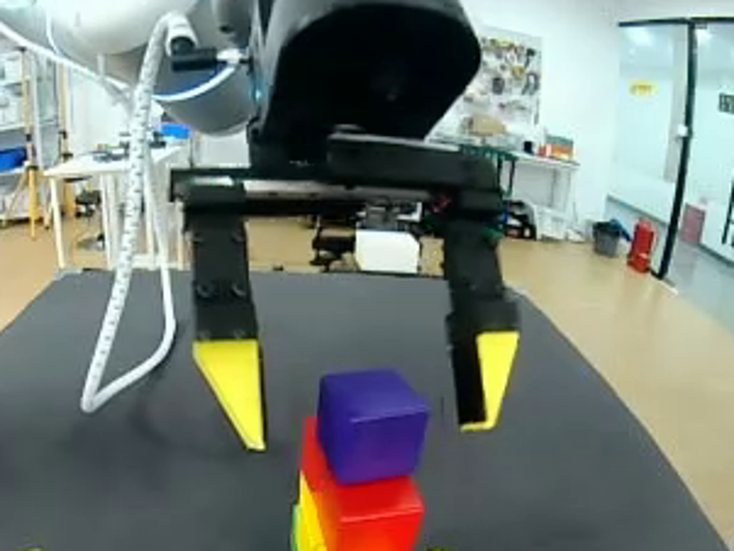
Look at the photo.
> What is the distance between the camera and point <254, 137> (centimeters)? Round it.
Close to 20 cm.
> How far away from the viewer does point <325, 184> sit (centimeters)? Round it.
About 20 cm from the camera.
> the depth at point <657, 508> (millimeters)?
338 mm, roughly.
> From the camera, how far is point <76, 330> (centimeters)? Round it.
Maybe 50 cm.
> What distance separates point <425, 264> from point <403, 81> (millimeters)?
Roughly 3283 mm in a straight line.
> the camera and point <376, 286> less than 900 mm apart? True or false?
true
